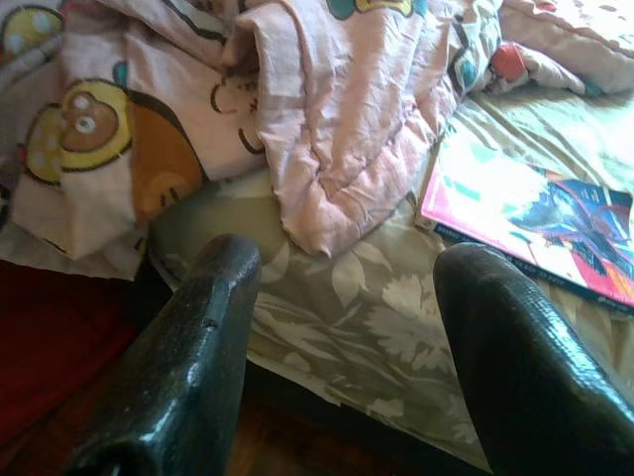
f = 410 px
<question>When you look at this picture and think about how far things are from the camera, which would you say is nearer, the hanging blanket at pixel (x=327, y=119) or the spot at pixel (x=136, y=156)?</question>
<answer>the spot at pixel (x=136, y=156)</answer>
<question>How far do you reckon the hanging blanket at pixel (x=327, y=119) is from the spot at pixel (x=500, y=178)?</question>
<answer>20.0 centimetres</answer>
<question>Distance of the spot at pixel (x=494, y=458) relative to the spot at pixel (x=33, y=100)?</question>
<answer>43.2 centimetres</answer>
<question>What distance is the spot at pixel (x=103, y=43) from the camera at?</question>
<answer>35.5 centimetres</answer>
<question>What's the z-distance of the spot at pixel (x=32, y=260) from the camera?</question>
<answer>38.0 centimetres</answer>
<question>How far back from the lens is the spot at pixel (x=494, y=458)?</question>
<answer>7.3 centimetres</answer>
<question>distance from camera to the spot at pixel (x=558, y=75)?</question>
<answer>58.0 centimetres</answer>
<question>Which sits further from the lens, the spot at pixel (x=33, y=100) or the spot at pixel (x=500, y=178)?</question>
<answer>the spot at pixel (x=500, y=178)</answer>
